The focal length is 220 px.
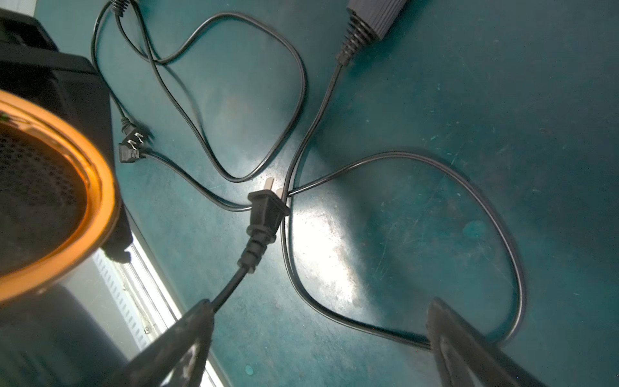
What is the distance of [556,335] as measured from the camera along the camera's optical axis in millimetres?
146

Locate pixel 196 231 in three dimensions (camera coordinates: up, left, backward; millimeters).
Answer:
(-53, 158, -285)

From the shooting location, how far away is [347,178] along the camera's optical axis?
7.75 inches

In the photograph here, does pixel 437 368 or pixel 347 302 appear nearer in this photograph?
pixel 437 368

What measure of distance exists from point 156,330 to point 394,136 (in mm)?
423

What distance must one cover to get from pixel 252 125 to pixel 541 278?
0.269 m

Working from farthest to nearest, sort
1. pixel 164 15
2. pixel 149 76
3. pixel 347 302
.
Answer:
pixel 149 76 → pixel 164 15 → pixel 347 302

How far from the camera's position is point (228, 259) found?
0.265m

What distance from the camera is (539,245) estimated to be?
147 millimetres

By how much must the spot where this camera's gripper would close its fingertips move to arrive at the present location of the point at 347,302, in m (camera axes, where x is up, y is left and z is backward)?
(-0.049, -0.028, -0.109)

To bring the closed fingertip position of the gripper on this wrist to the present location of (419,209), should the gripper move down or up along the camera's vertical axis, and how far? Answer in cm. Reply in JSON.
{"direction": "up", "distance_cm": 3.5}

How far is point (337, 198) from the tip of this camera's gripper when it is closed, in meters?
0.116

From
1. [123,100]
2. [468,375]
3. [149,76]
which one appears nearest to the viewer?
[468,375]

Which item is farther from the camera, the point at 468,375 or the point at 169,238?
the point at 169,238

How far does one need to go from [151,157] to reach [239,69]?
17.6cm

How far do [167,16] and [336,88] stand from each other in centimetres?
26.1

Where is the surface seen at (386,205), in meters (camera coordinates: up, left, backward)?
(-0.013, -0.059, -0.185)

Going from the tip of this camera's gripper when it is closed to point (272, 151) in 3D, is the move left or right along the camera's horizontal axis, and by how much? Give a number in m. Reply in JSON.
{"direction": "left", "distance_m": 0.047}

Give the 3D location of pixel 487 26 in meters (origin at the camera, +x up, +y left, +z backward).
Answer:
(0.104, -0.118, -0.150)

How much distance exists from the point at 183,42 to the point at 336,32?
204 millimetres

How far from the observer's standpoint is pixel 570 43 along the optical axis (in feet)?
0.441

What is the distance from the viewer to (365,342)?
7.89 inches

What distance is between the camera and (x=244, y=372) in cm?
26.6

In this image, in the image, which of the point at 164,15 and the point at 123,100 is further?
the point at 123,100

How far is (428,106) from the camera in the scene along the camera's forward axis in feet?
0.550

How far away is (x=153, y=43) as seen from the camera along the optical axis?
0.296m

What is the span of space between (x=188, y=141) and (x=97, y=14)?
285 millimetres
